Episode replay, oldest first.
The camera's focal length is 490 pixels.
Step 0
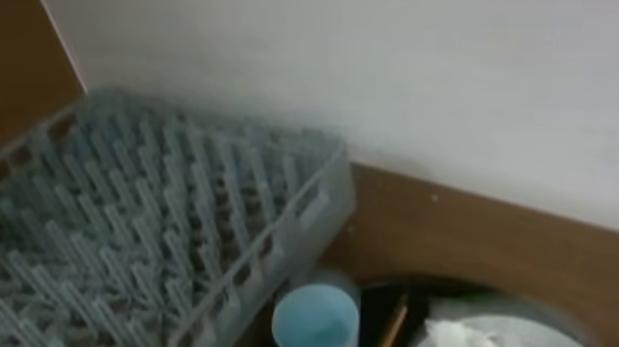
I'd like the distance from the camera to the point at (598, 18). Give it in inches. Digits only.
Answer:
17.8
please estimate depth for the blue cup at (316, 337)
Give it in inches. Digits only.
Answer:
17.3
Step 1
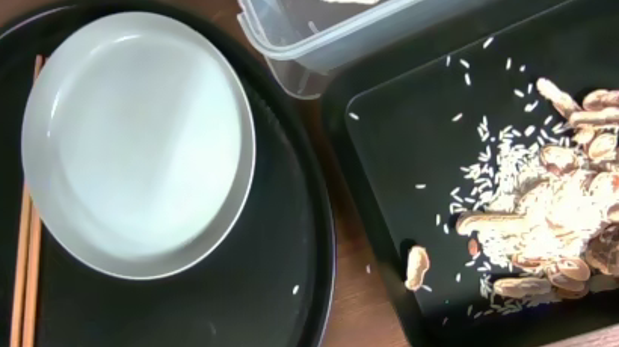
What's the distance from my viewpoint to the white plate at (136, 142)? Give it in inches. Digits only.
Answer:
14.2
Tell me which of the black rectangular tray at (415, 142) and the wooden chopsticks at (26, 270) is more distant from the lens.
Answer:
wooden chopsticks
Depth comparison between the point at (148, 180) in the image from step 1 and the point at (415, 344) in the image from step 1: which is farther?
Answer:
point at (148, 180) in the image from step 1
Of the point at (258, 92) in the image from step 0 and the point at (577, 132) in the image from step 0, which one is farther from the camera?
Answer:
point at (258, 92) in the image from step 0
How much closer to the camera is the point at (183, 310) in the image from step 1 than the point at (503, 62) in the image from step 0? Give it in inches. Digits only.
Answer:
6.6
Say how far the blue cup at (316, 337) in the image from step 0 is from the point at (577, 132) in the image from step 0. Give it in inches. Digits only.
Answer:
13.6
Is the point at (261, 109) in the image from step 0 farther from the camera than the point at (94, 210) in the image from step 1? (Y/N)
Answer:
Y
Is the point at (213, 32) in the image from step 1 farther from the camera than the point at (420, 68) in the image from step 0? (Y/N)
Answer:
N
